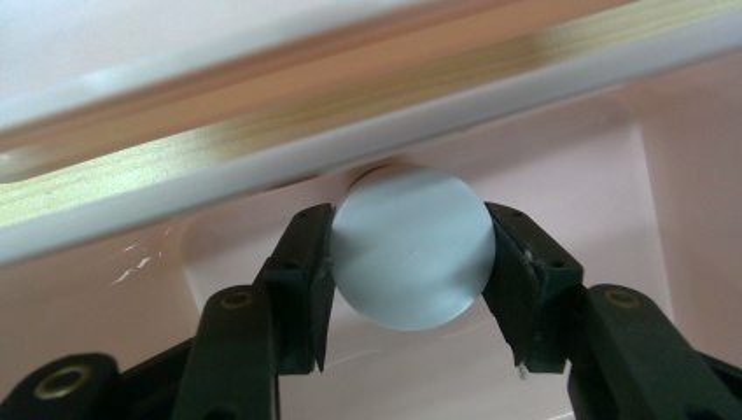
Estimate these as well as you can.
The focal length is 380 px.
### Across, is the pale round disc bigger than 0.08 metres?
Nope

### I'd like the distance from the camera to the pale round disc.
0.085 metres

